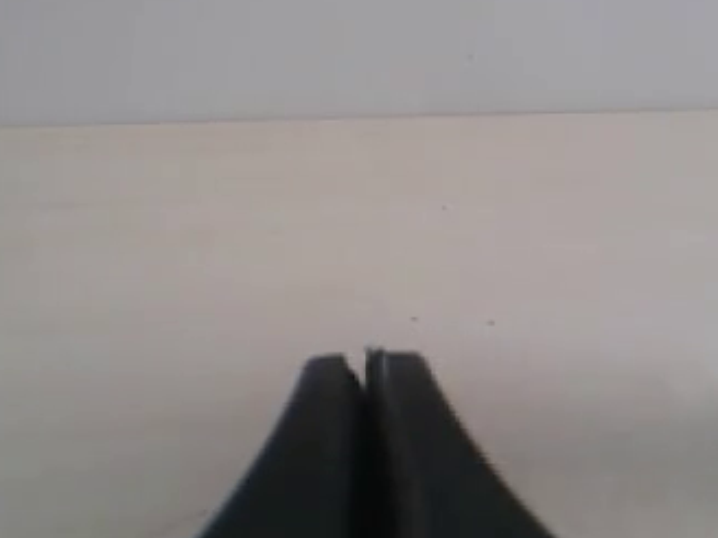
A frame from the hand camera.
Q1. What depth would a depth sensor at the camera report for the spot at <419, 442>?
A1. 9.6 centimeters.

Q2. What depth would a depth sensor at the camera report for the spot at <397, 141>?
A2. 68.9 centimeters.

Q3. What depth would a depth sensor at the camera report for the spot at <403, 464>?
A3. 9.3 centimeters.

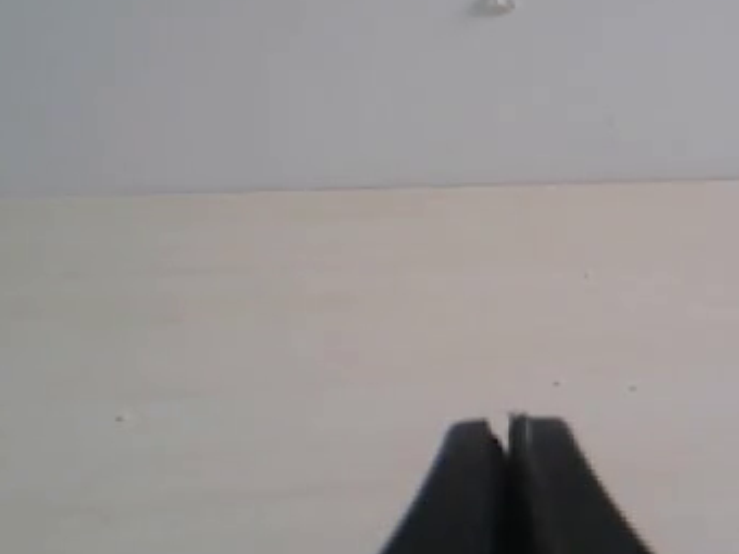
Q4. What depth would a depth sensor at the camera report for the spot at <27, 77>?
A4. 64.4 centimeters.

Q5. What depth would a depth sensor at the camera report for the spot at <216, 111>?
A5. 66.6 centimeters.

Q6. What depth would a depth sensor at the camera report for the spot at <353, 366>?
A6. 53.0 centimeters.

